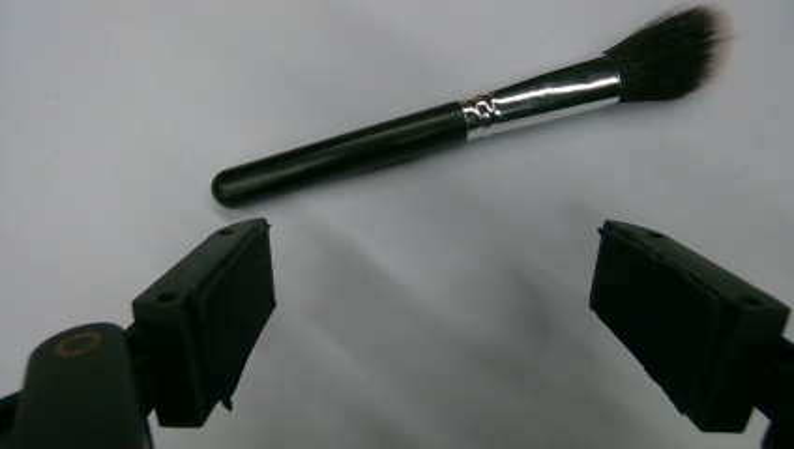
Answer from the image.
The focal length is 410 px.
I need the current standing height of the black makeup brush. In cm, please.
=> 1.9
